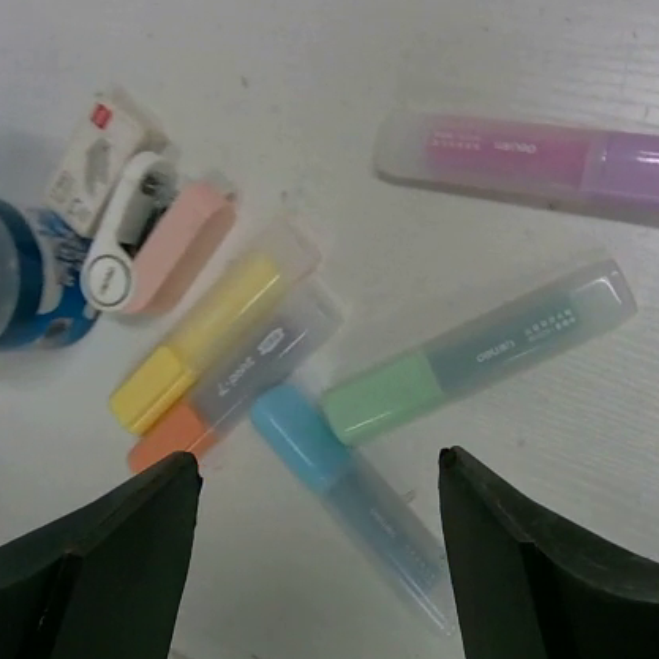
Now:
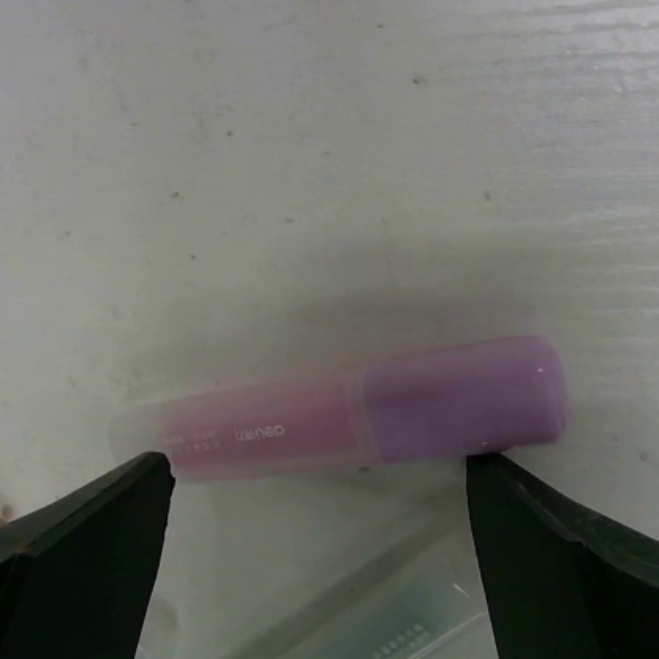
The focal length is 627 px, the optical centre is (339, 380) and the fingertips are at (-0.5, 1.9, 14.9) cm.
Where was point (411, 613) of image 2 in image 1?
[566, 302]
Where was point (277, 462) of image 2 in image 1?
[511, 176]
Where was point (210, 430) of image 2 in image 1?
[476, 135]
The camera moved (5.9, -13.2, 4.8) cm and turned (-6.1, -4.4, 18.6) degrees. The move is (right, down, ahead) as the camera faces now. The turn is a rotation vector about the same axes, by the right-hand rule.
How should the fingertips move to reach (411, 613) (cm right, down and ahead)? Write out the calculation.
In image 1: (566, 302)
Lens distortion: small
Corrected for the turn = (566, 302) rotated by (6.1, 4.4, -18.6) degrees = (578, 150)
Disparity in y = 150 - 613 = -463 px
Pixels from centre = 150 - 380 = -230 px
Depth = (focal length * move down - pixels from centre * move ahead) / disparity = (627 * (-13.2) - (-230) * 4.8) / (-463) = (-8276.4 - (-1104)) / (-463) = -7172.4 / (-463) = 15.5 cm
Right of the camera = (x - centre x) * depth / focal length = (411 - 339) * 15.5 / 627 = 1.8 cm
Down from the camera = (y - centre y) * depth / focal length = (613 - 380) * 15.5 / 627 = 5.8 cm
From the fingertips = (right, down, depth) - fingertips = (1.8, 5.8, 15.5) - (-0.5, 1.9, 14.9) = (2.3, 3.9, 0.6) cm
Is that point where the fingertips would close? no
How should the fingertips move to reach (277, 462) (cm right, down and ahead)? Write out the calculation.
In image 1: (511, 176)
Lens distortion: small
Corrected for the turn = (511, 176) rotated by (6.1, 4.4, -18.6) degrees = (481, 39)
Disparity in y = 39 - 462 = -423 px
Pixels from centre = 39 - 380 = -341 px
Depth = (focal length * move down - pixels from centre * move ahead) / disparity = (627 * (-13.2) - (-341) * 4.8) / (-423) = (-8276.4 - (-1636.8)) / (-423) = -6639.6 / (-423) = 15.7 cm
Right of the camera = (x - centre x) * depth / focal length = (277 - 339) * 15.7 / 627 = -1.6 cm
Down from the camera = (y - centre y) * depth / focal length = (462 - 380) * 15.7 / 627 = 2.1 cm
From the fingertips = (right, down, depth) - fingertips = (-1.6, 2.1, 15.7) - (-0.5, 1.9, 14.9) = (-1.1, 0.2, 0.8) cm
Is that point where the fingertips would close? yes
